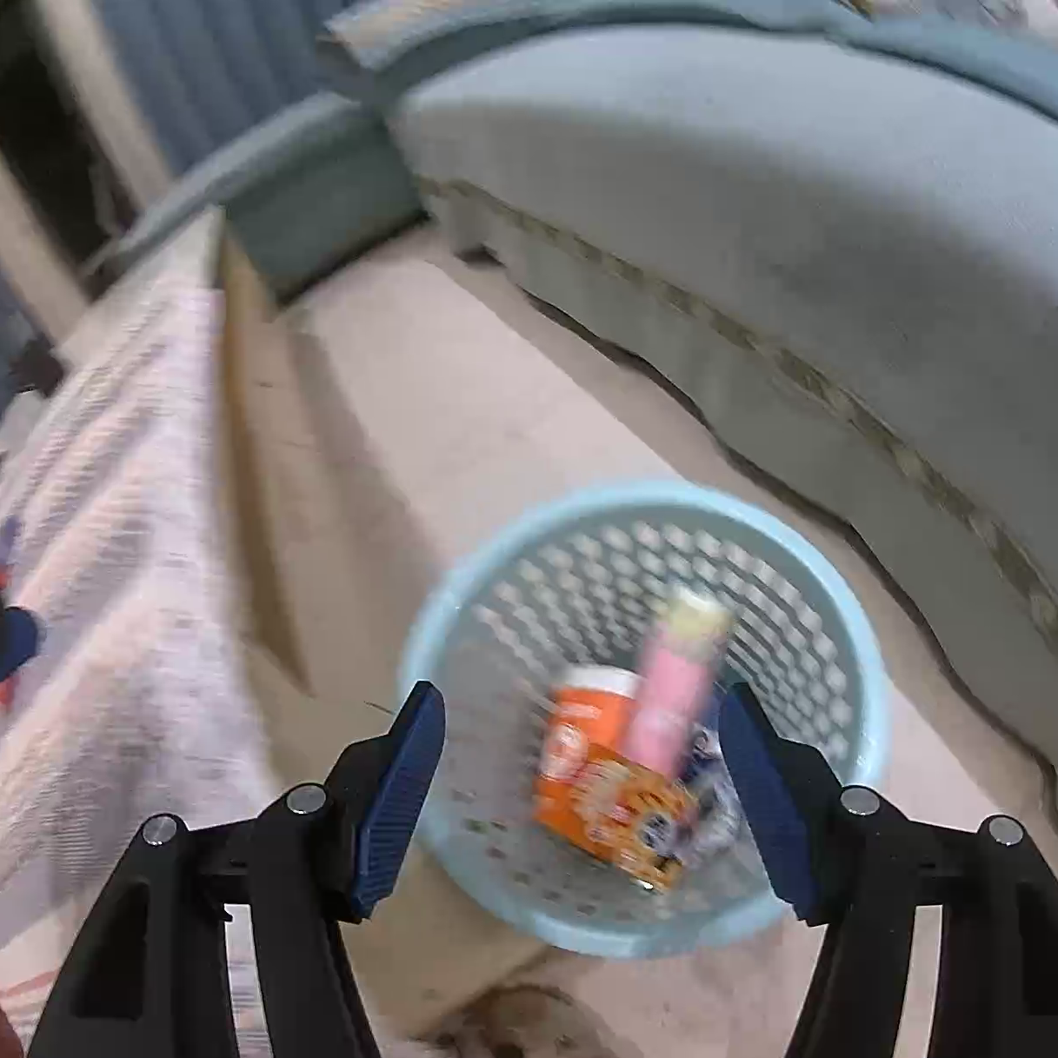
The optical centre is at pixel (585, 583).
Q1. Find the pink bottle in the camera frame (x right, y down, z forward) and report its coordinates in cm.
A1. 6.6, 6.2, 37.0

